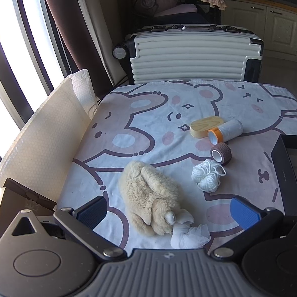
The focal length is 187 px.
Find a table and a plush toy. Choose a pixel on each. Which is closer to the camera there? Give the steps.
Table: pixel (144, 112), depth ≈ 56.0 cm
Plush toy: pixel (149, 192), depth ≈ 30.6 cm
Depths: 30.6 < 56.0
Answer: plush toy
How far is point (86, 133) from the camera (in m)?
0.541
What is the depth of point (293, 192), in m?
0.289
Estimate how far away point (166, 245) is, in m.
0.310
